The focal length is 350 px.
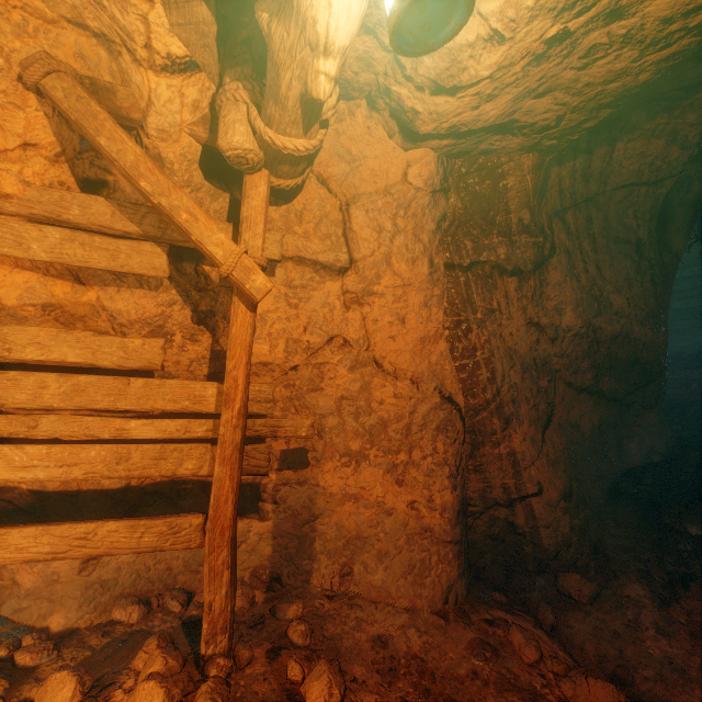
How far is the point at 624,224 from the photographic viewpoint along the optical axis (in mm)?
4523

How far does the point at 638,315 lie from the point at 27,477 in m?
6.52

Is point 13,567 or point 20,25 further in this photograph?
point 13,567

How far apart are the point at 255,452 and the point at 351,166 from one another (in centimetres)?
275

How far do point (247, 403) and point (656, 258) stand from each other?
5.58 m

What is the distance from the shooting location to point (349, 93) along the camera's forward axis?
9.61 ft

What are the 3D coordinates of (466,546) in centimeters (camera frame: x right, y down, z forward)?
(123, 207, 372)

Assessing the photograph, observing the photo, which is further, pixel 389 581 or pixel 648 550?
pixel 648 550

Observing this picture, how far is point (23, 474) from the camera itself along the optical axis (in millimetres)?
2350

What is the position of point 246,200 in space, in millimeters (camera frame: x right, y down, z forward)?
(-779, -1121, 2609)

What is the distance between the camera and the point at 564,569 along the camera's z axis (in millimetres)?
3607

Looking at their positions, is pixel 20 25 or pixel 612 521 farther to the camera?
pixel 612 521

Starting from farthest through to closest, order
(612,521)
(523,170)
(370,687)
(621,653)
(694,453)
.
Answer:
(694,453) → (612,521) → (523,170) → (621,653) → (370,687)

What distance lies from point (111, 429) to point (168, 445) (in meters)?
0.40

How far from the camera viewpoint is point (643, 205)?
4.39 m

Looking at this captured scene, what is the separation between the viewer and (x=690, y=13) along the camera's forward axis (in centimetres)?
214

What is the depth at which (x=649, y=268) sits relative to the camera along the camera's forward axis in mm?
4672

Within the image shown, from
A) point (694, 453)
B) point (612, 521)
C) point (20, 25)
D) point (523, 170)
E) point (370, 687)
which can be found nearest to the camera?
point (20, 25)

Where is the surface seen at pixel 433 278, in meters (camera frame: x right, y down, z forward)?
(0.89, -0.78, 3.75)

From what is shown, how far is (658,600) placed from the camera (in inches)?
124

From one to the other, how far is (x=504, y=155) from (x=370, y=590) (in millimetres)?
4394

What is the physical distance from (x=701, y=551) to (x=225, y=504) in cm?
473

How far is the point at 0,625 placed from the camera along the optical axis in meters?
2.75
